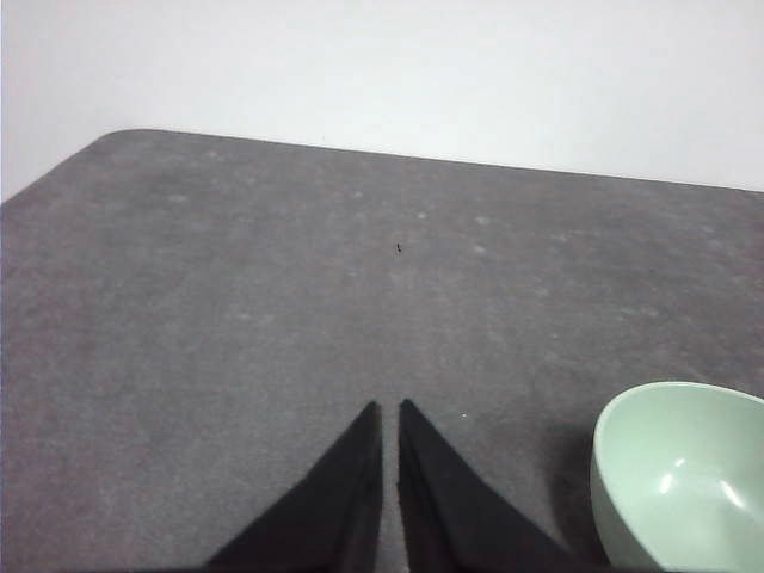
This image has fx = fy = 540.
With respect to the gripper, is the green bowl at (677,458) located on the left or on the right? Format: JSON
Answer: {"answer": "right"}
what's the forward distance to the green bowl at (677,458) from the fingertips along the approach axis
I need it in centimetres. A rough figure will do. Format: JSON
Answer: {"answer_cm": 12}
